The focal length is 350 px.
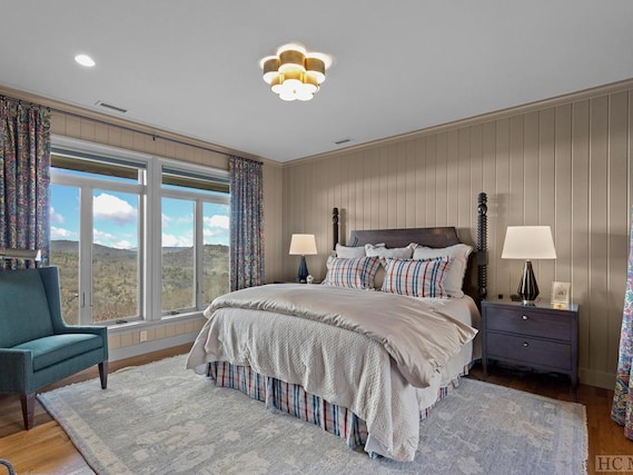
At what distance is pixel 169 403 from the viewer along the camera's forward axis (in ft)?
8.68

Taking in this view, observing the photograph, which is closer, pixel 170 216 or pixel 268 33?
pixel 268 33

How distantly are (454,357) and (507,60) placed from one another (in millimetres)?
2219

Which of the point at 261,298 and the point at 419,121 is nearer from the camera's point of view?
the point at 261,298

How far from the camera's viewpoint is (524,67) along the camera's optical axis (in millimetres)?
2646

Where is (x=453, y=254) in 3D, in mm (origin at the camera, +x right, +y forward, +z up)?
(1373, 3511, -167)

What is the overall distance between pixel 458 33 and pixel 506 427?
8.40 feet

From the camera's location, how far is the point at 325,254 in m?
5.05

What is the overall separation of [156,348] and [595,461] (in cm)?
402

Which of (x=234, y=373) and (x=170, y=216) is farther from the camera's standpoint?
(x=170, y=216)

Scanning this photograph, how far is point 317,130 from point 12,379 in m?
3.48

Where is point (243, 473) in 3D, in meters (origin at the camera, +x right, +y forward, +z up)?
(-0.39, 1.85, -1.26)

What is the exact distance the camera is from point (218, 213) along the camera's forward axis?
4847mm

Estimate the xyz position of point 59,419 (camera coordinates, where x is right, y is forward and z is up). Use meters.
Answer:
(-1.78, 2.39, -1.26)

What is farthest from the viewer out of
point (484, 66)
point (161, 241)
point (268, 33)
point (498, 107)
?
point (161, 241)

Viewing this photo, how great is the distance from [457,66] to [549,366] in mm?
2459

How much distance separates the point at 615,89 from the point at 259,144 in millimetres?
3639

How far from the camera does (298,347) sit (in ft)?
7.63

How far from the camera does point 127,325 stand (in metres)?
3.79

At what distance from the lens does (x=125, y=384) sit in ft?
9.87

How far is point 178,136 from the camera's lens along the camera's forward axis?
422 cm

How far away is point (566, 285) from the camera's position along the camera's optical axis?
3.08 m

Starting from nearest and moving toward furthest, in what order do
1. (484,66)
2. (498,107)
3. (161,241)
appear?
(484,66) < (498,107) < (161,241)
